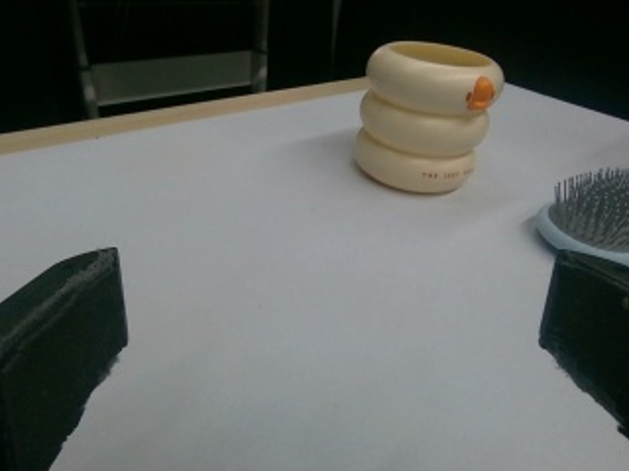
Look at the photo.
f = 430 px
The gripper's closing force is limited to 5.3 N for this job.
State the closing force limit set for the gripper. 5.3 N
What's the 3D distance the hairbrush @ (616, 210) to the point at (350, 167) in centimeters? ~19.8 cm.
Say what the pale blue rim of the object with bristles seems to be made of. Plastic
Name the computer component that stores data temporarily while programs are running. RAM
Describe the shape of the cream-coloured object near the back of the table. Three stacked rounded rings
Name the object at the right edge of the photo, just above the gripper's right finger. A hairbrush
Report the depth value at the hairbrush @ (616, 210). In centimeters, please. ~30.5 cm.
